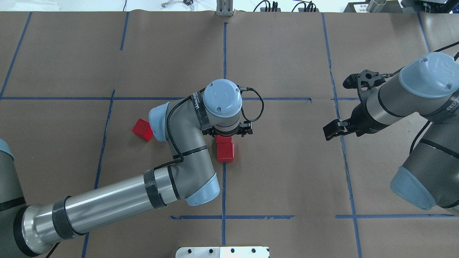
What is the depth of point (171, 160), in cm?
82.0
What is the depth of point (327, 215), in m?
0.762
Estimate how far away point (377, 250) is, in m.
0.730
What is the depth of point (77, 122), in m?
0.860
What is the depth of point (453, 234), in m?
0.745
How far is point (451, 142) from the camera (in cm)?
41.6
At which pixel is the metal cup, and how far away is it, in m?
(374, 6), 1.077 m
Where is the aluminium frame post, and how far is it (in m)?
(224, 8), 0.993 m
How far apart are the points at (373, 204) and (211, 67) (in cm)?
70.9
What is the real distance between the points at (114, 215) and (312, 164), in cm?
59.9
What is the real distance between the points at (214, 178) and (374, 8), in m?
1.057
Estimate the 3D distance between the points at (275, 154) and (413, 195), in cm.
42.6
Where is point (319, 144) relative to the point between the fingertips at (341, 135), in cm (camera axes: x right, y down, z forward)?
-0.9, 3.4, 14.8
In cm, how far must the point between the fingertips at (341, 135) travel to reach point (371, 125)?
15.7
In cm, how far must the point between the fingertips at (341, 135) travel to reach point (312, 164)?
16.3
